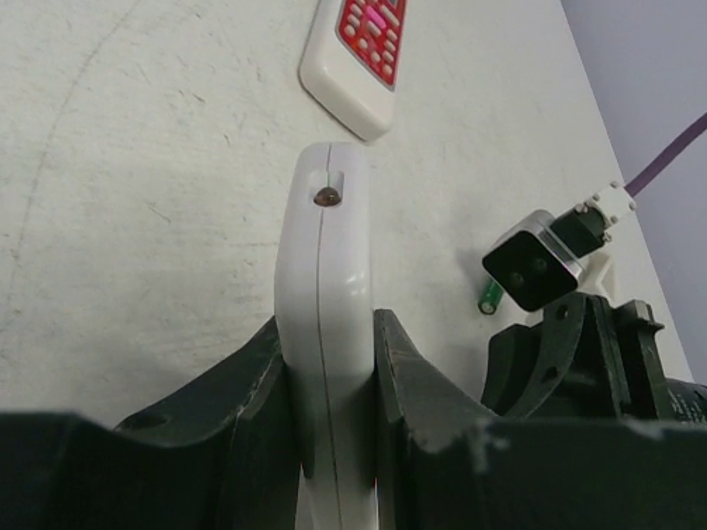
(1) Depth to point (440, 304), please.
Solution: ~28.9 cm
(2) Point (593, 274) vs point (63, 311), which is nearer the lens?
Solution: Point (63, 311)
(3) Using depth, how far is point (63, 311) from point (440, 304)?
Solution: ~18.7 cm
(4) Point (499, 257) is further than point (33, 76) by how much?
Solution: ~13.5 cm
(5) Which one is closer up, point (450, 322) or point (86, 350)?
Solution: Point (86, 350)
